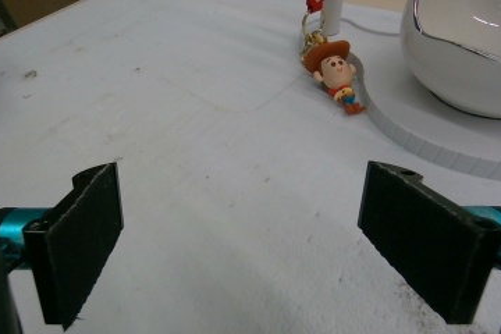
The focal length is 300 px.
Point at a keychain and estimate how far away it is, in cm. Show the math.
Pixel: (324, 53)
Edges: (302, 63), (348, 53)
Size in the image = sqrt((348 - 302)^2 + (63 - 53)^2) = 47 px
Physical size: about 3.9 cm
Depth = focal length * physical size / size in the image = 300 * 3.9 / 47 = 24.9 cm
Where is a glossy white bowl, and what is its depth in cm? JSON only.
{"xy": [451, 28], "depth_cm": 22.7}
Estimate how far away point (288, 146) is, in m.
0.231
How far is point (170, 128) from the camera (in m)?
0.270
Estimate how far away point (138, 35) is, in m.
0.415
